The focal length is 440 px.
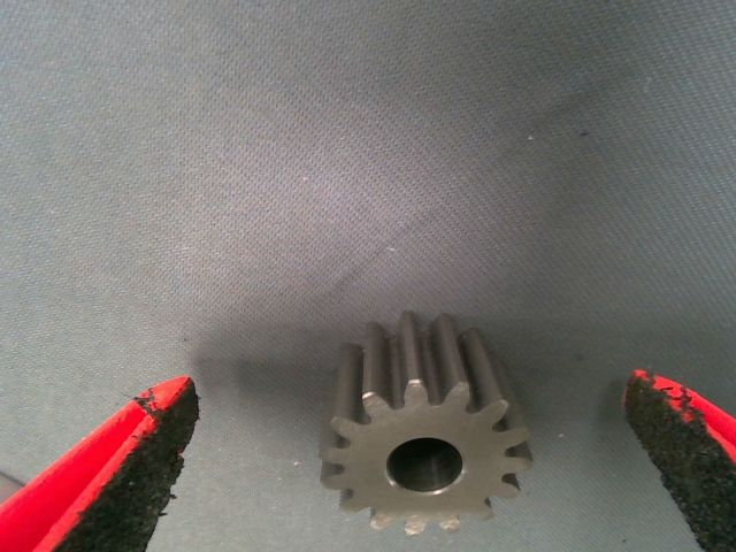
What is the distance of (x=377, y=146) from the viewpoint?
0.088 metres

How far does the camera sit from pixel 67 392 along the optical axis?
0.110m

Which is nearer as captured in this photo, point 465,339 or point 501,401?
point 501,401

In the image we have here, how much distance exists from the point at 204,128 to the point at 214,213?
0.018 m

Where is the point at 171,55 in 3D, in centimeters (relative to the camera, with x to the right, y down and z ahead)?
(-3.8, -4.0, 8.2)

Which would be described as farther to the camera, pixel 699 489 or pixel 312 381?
pixel 312 381

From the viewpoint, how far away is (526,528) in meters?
0.134

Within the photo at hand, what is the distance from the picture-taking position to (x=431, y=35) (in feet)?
0.260

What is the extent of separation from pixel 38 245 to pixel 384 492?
0.091 metres

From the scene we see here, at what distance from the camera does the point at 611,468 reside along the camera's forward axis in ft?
0.405

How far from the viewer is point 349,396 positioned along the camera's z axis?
0.088 metres

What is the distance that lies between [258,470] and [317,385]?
0.034 meters

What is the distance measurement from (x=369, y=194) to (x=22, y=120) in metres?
0.069

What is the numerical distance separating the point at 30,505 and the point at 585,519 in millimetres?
139

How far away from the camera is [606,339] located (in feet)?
0.347

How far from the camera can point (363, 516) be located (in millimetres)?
131

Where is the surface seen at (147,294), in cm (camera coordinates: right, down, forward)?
(-5.2, 0.6, 10.1)

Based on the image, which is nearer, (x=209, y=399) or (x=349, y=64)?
(x=349, y=64)

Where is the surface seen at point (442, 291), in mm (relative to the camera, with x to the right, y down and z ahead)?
(15, 5, 101)

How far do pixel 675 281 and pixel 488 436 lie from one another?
0.057 metres

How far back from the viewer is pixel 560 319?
0.103m
